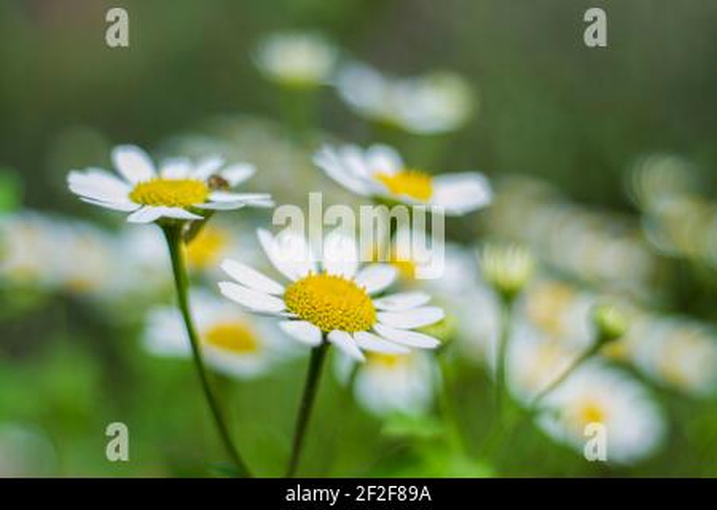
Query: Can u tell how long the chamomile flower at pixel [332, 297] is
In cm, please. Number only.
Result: 2.0
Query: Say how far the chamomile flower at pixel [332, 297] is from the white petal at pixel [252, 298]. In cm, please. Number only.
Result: 0.8
